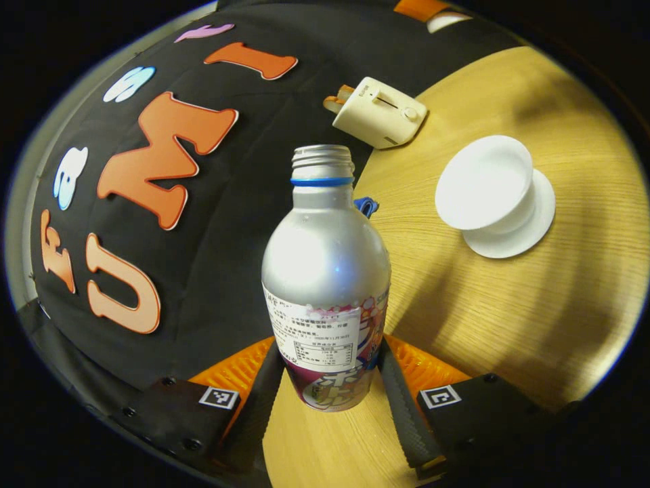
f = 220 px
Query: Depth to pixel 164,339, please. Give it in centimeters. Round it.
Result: 44
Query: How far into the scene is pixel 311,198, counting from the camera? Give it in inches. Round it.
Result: 3
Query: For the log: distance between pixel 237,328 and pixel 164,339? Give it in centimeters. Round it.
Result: 25
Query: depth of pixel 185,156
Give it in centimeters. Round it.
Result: 40
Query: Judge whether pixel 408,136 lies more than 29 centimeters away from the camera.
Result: Yes.
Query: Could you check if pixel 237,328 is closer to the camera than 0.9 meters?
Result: Yes.
